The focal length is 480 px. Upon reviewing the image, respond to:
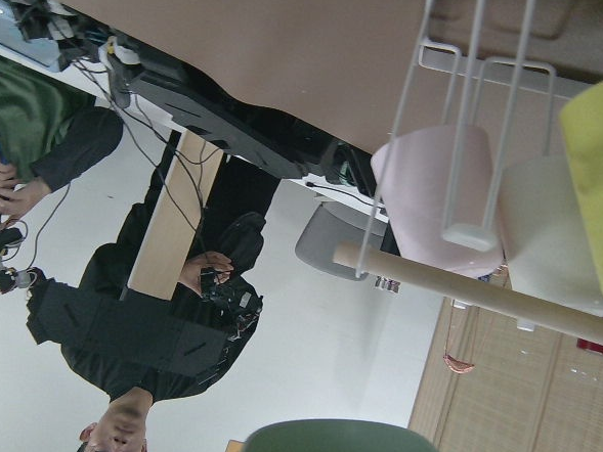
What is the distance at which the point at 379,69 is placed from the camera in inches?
16.63

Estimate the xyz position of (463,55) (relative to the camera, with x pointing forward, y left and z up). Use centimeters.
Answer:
(35.5, -12.0, 12.6)

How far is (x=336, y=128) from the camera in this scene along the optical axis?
1.967 feet

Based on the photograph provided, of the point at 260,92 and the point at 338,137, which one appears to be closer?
the point at 260,92

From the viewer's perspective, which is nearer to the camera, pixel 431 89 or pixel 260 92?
pixel 431 89

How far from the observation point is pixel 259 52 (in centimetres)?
49.1

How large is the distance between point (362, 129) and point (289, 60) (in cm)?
13.2

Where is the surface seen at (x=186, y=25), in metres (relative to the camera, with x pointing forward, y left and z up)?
(0.502, 0.120, 0.210)

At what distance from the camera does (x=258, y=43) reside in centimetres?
47.4

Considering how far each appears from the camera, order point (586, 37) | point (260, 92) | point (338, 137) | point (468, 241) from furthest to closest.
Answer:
point (338, 137), point (260, 92), point (586, 37), point (468, 241)

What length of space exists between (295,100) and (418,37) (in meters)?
0.23

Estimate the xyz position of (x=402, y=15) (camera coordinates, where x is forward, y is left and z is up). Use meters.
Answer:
(0.345, -0.073, 0.151)

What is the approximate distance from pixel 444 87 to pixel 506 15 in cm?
10.6

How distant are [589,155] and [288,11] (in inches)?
11.38

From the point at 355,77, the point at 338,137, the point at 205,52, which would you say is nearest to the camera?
the point at 355,77

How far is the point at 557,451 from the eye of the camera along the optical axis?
1.33 meters

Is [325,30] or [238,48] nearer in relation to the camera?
[325,30]

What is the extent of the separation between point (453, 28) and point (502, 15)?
0.04 m

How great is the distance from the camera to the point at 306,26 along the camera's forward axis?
1.349ft

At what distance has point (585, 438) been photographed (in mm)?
1275

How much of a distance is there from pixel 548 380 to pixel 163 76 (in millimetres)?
1408

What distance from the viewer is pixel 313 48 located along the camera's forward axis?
44.0cm

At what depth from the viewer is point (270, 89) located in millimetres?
569
